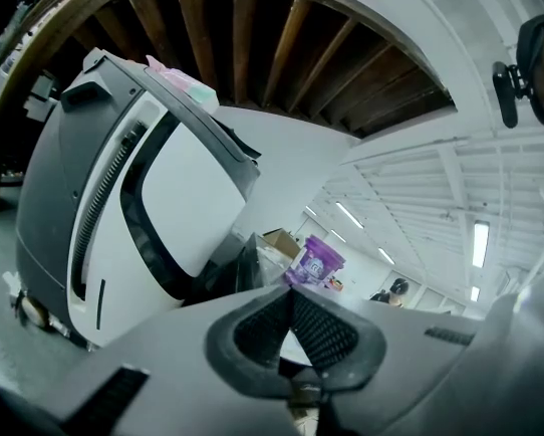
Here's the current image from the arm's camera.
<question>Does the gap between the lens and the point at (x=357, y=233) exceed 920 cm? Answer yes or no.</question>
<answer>no</answer>
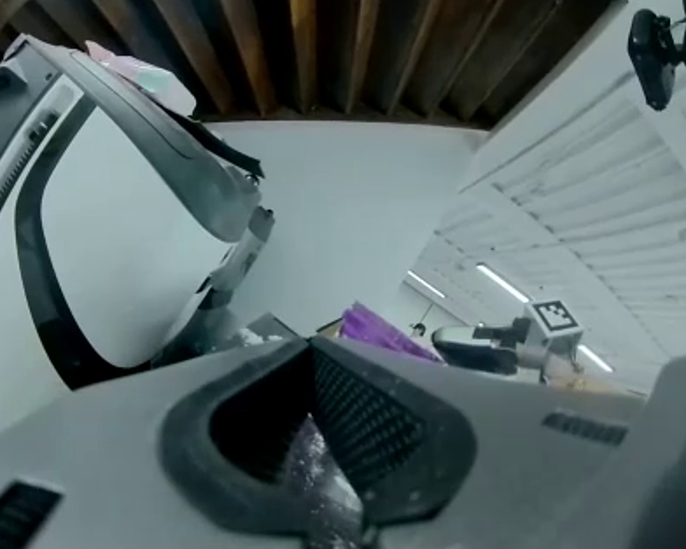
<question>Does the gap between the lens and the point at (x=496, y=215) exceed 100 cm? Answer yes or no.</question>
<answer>yes</answer>
